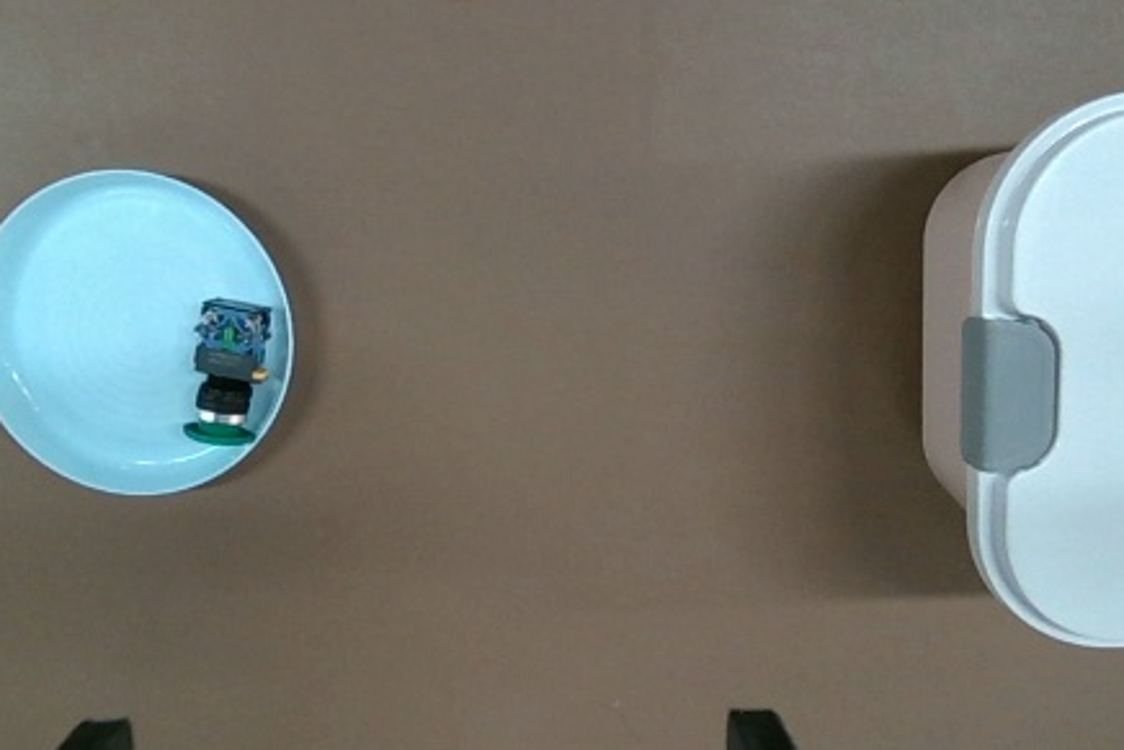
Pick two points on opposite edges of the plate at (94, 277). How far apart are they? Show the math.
Physical size: about 18.3 cm
Edge pixels: (128, 171), (128, 493)
Size in the image = 493 - 171 = 322 px
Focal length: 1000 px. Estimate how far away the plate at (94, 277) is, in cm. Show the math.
Distance from the camera = focal length * physical size / size in the image = 1000 * 18.3 / 322 = 56.8 cm
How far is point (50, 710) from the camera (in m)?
0.61
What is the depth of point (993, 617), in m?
0.58
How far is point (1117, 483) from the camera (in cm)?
41.4
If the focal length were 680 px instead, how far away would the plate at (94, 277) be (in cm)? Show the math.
Distance from the camera = focal length * physical size / size in the image = 680 * 18.3 / 322 = 38.6 cm
